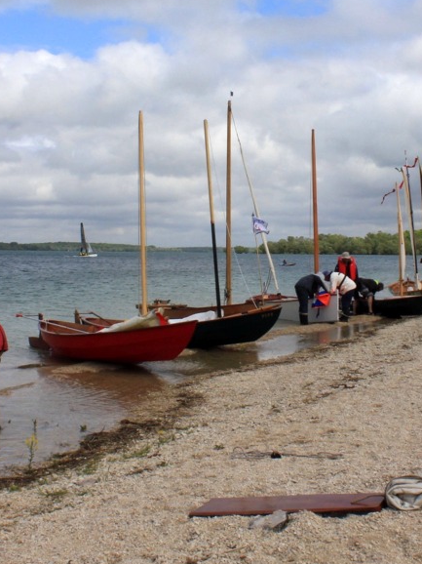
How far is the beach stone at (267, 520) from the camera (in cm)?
532.8
